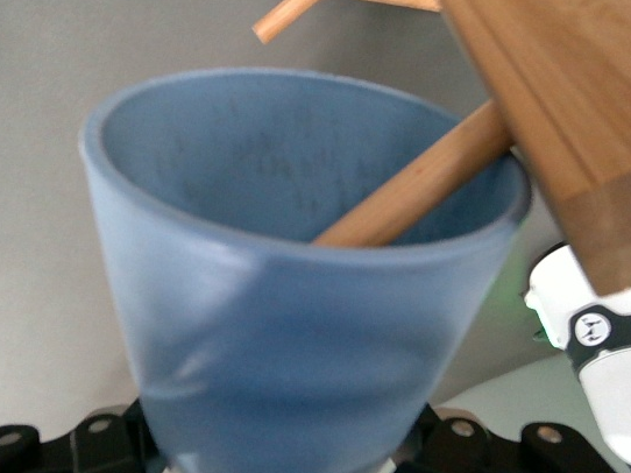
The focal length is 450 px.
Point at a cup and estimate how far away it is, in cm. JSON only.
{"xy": [279, 325], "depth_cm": 8.0}
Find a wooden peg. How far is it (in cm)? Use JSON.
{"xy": [419, 191], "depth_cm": 10.2}
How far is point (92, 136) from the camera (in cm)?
9.7
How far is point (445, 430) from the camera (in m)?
0.109
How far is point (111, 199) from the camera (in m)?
0.080
